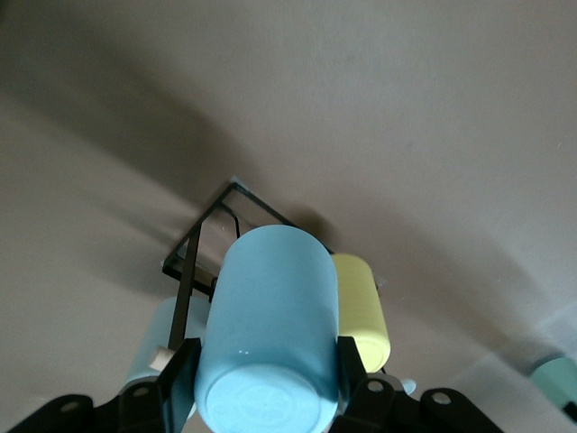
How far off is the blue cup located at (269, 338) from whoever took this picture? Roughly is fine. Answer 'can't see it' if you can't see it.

Roughly 13 centimeters

